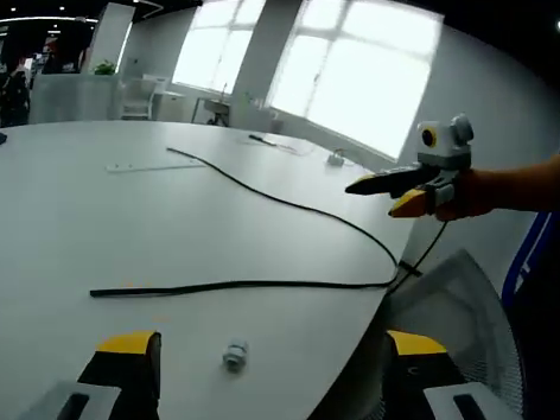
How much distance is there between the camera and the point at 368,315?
35.2 cm

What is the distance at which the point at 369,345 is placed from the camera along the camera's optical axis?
32.0 centimetres

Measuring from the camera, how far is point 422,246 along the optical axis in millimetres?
2192

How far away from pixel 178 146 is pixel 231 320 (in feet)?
2.364

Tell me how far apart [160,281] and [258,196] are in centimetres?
38.8

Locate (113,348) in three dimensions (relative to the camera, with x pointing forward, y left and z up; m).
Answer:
(0.073, 0.066, -0.054)

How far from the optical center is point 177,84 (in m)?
4.170

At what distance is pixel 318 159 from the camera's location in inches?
60.24

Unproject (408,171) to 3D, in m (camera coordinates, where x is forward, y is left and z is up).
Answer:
(0.317, -0.180, 0.056)

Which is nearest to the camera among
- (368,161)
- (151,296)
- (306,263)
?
(151,296)

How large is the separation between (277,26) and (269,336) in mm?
3717

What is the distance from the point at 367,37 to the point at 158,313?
3.082m

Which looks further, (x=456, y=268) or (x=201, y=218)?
(x=201, y=218)

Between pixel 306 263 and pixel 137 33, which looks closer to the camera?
pixel 306 263

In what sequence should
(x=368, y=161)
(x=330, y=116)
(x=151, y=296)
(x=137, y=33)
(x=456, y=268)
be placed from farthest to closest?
(x=137, y=33), (x=330, y=116), (x=368, y=161), (x=456, y=268), (x=151, y=296)

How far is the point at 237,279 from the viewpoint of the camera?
0.335m

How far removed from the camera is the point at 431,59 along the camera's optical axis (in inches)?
73.26

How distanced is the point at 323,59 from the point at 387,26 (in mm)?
901

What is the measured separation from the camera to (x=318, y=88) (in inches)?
106.91

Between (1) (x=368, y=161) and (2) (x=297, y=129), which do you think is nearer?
(1) (x=368, y=161)

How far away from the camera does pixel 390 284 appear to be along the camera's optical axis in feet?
1.500

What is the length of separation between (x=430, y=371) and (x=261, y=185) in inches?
26.27

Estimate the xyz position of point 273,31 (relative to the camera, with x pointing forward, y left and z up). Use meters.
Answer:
(2.871, 0.064, 2.497)
